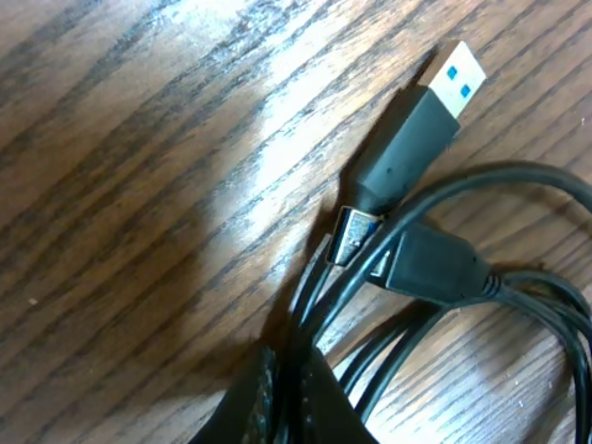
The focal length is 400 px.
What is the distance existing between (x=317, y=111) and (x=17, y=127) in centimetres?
5.6

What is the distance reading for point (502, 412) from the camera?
0.133 meters

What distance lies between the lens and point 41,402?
3.24 inches

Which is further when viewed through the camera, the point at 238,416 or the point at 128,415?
the point at 128,415

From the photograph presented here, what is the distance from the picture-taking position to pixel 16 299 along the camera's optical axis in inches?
2.97

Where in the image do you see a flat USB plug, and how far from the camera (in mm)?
(419,123), 88 mm

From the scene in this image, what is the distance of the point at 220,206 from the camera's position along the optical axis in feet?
0.275

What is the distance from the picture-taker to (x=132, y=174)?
0.077 m

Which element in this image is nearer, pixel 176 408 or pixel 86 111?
pixel 86 111

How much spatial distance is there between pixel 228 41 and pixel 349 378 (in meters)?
0.085

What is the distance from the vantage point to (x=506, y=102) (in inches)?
3.95

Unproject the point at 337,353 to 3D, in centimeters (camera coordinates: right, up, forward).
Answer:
(1.1, -3.4, 10.4)

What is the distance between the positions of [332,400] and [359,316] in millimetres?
39

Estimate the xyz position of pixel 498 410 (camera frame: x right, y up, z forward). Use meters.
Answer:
(0.067, -0.062, 0.132)

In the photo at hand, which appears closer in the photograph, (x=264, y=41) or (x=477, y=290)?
(x=264, y=41)

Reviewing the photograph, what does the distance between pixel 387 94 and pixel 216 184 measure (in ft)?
0.140

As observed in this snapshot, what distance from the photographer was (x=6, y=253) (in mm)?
73

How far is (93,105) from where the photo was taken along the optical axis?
0.071m
